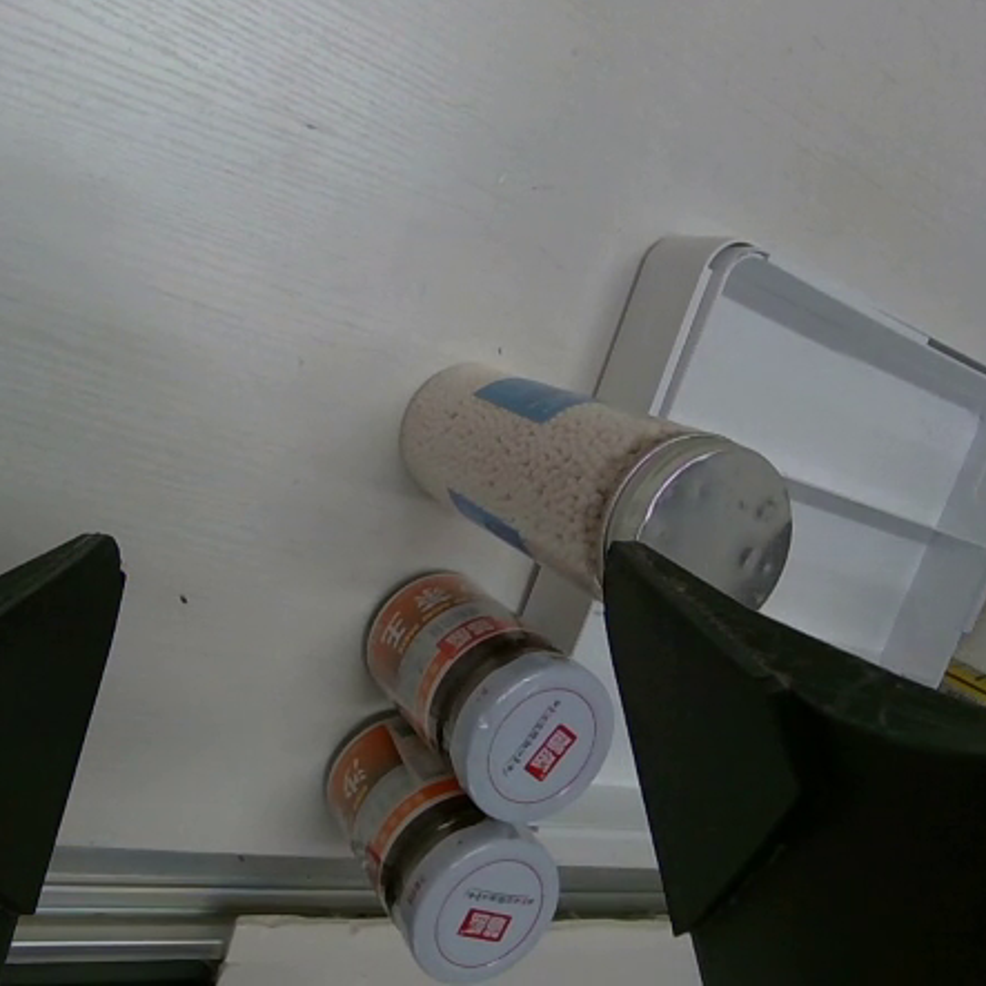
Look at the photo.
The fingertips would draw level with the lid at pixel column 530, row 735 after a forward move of 3.6 cm.
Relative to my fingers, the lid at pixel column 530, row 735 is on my right.
